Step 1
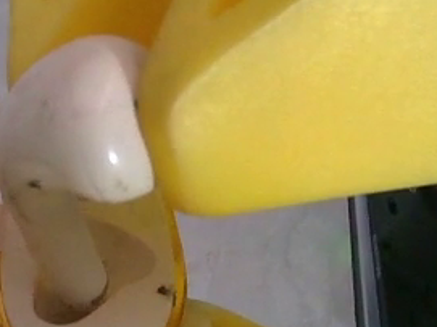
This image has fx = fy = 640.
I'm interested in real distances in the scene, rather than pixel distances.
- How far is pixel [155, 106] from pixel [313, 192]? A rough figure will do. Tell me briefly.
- Estimated: 2 centimetres.
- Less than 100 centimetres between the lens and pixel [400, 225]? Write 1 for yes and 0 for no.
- 1
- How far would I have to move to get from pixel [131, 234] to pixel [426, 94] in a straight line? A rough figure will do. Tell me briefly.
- approx 4 centimetres
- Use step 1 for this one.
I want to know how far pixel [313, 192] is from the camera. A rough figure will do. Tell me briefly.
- Looks like 6 centimetres.
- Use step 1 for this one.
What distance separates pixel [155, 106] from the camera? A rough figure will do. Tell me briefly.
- Around 5 centimetres.
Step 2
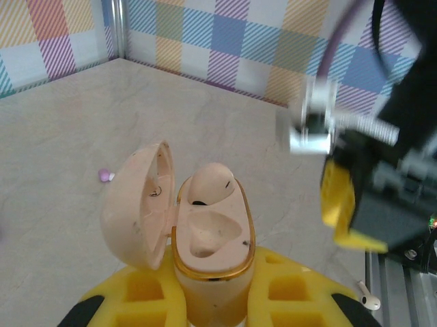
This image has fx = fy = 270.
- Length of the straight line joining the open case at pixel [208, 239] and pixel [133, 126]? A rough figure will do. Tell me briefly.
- approx 48 centimetres
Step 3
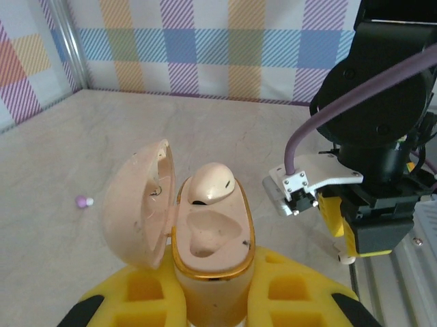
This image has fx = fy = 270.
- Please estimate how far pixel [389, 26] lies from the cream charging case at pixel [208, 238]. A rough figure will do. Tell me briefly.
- ~15 centimetres
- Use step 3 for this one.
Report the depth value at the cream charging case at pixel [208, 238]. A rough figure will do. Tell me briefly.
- Its depth is about 7 centimetres.
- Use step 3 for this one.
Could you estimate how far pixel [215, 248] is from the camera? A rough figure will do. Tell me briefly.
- Estimated at 7 centimetres.
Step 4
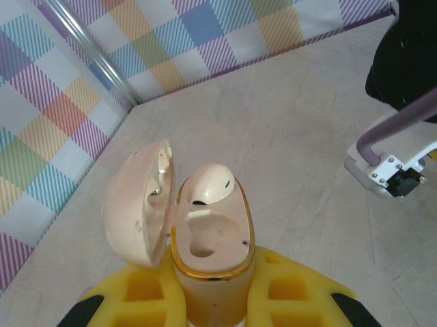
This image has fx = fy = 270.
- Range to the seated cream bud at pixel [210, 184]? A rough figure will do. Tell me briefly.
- Estimated at 9 centimetres.
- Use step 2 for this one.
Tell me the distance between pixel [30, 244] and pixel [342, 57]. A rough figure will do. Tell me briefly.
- My estimate is 68 centimetres.
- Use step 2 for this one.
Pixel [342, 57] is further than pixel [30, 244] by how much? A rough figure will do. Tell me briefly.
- Pixel [342, 57] is farther by 31 centimetres.
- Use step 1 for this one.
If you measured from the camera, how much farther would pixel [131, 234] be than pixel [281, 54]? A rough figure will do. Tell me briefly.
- That's about 3 centimetres.
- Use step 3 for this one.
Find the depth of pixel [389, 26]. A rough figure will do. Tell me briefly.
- The depth is 14 centimetres.
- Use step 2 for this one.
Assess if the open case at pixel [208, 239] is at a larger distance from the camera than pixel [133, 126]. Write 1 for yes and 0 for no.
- 0
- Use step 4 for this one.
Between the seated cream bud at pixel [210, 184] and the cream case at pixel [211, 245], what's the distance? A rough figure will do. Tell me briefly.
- Somewhere around 2 centimetres.
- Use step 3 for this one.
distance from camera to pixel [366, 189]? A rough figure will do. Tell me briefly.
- It's about 23 centimetres away.
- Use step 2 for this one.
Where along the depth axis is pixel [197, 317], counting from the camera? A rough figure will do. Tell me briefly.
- About 7 centimetres from the camera.
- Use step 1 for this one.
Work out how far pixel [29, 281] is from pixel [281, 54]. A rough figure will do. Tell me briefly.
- Close to 4 centimetres.
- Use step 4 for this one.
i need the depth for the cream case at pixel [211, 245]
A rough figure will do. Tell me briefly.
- Estimated at 7 centimetres.
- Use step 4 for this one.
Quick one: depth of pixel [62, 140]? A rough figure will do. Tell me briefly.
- Close to 67 centimetres.
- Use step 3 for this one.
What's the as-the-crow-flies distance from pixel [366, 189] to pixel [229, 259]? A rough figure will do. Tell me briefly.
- Around 20 centimetres.
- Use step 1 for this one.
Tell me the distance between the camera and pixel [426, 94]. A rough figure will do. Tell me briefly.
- Maybe 6 centimetres.
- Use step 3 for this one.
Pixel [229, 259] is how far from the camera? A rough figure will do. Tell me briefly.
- About 6 centimetres.
